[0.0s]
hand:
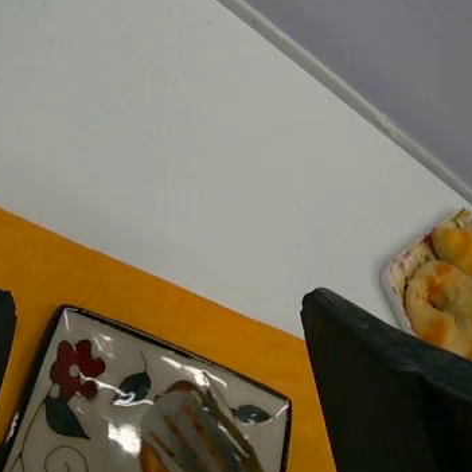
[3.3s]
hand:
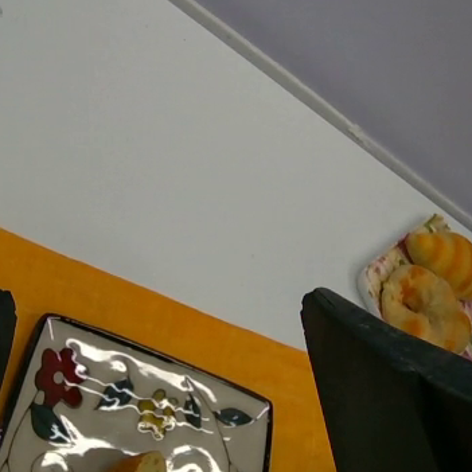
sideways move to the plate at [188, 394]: right: 1.4 cm
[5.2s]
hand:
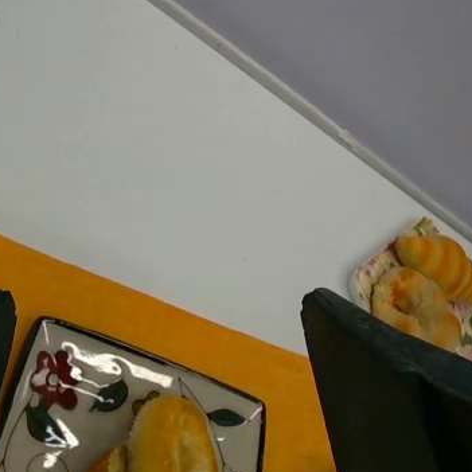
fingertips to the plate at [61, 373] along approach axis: 7.4 cm
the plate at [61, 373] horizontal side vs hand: left
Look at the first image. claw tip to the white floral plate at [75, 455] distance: 22.7 cm
